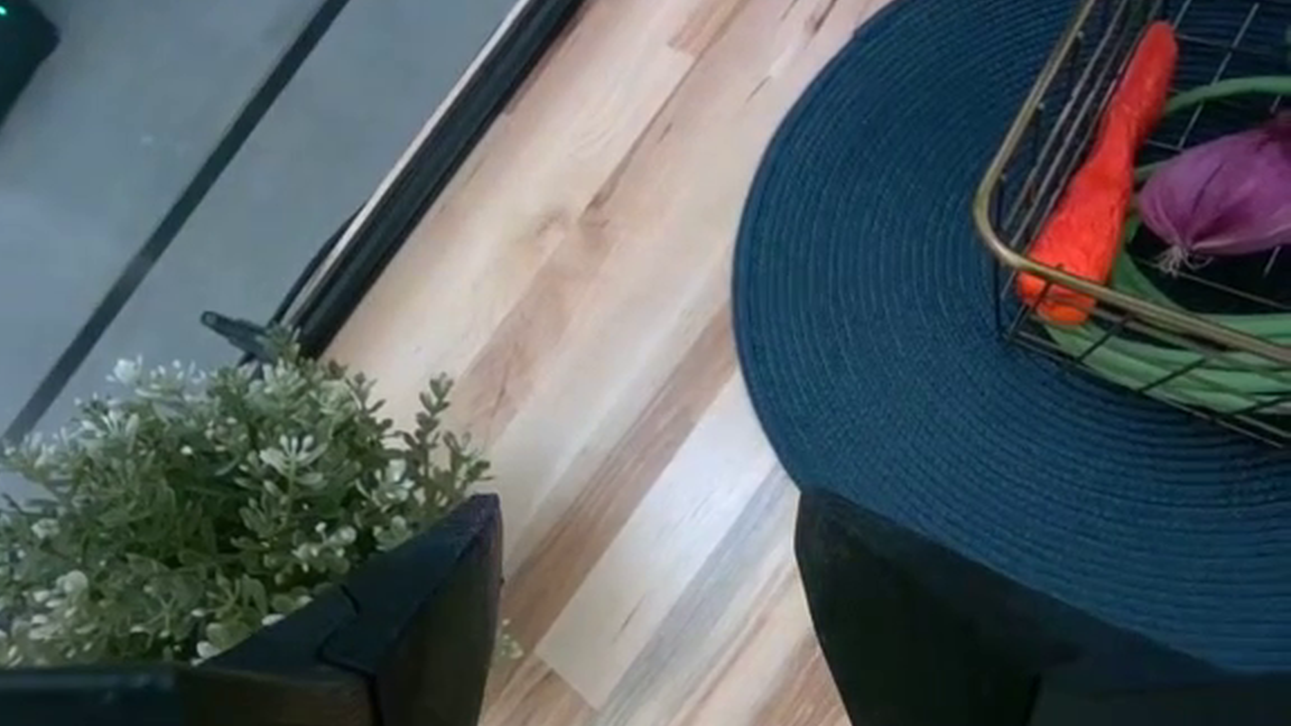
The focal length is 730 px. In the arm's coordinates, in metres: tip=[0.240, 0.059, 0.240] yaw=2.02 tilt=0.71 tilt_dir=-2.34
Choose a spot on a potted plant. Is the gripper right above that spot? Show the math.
Potted plant: at (193, 516)
Going straight down, the gripper lands at: (759, 600)
Offset right in the picture ≈ -0.163 m
Offset up in the picture ≈ 0.021 m
Picture right, in the arm's axes = (cos(yaw), sin(yaw)) = (cos(2.02), sin(2.02)) = (-0.434, 0.901)
Picture up, in the arm's axes = (-sin(yaw), cos(yaw)) = (-0.901, -0.434)
Move = offset right × picture right + offset up × picture up = -0.163 × (-0.434, 0.901) + 0.021 × (-0.901, -0.434) = (0.052, -0.156) m
New position = tip + move = (0.240, 0.059) + (0.052, -0.156) = (0.292, -0.097) m
Length of the move = √(0.052² + (-0.156)²) = 0.164 m
Lined up (within 0.02 m)? 0.164 ≥ 0.02, so no
